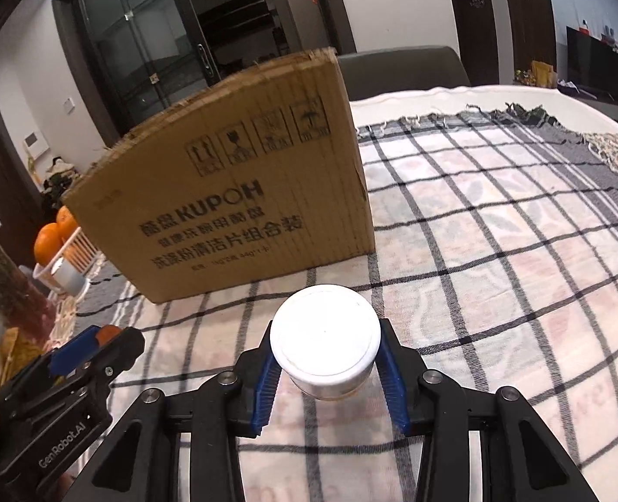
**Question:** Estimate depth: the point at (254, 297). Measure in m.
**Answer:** Close to 0.220 m.

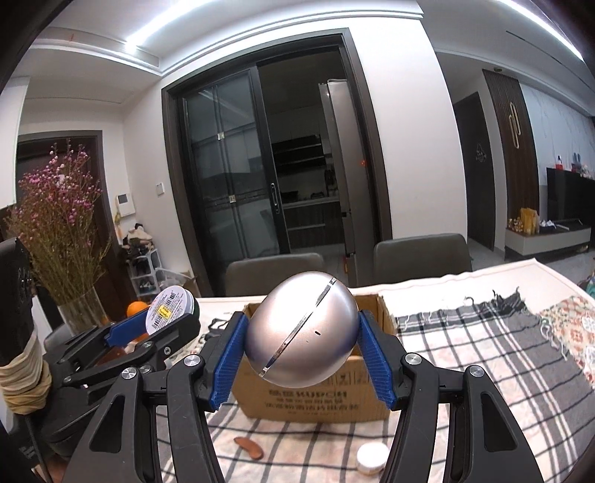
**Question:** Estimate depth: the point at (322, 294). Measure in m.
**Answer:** Close to 0.107 m.

